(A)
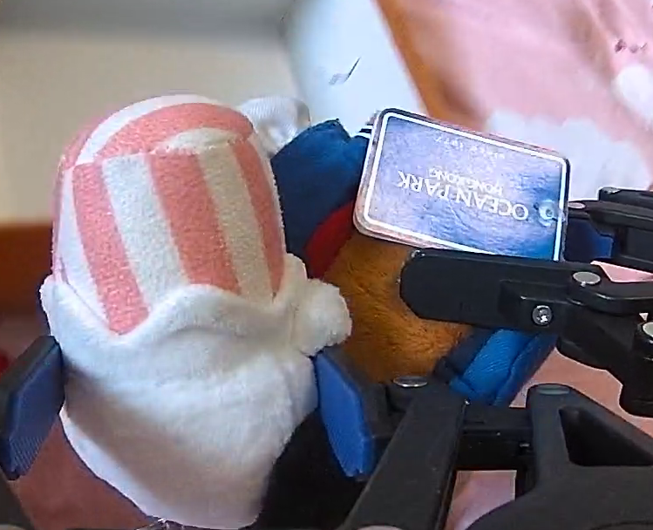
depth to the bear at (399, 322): 191mm.
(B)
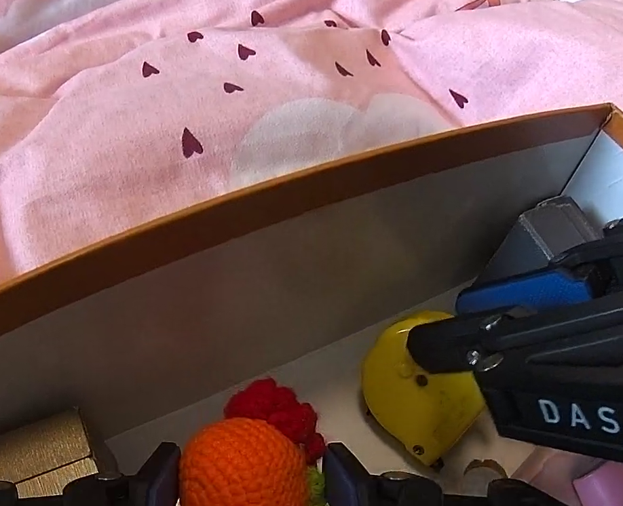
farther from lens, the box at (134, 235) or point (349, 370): Point (349, 370).
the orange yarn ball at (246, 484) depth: 121mm.
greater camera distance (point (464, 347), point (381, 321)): Point (381, 321).
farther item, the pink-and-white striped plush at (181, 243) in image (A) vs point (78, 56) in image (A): Point (78, 56) in image (A).
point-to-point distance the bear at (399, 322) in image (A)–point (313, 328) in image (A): 53mm.
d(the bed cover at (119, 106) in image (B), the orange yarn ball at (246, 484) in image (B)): 215mm.
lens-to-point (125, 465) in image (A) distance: 133mm.
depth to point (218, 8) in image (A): 451mm.
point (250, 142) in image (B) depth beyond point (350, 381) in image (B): 42mm.
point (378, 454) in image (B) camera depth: 196mm.
